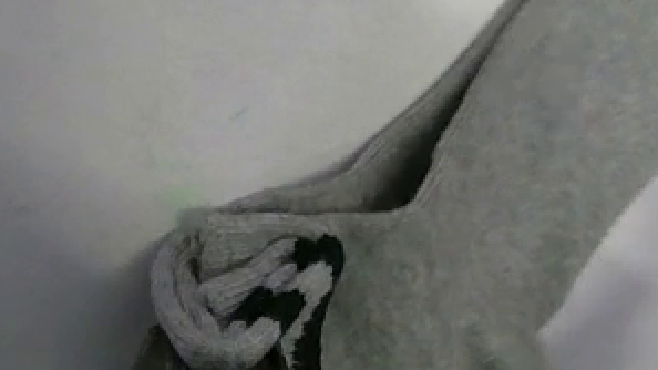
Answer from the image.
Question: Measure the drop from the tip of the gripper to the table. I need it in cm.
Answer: 1.6 centimeters

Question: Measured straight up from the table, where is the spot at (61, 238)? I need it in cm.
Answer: 0.0 centimeters

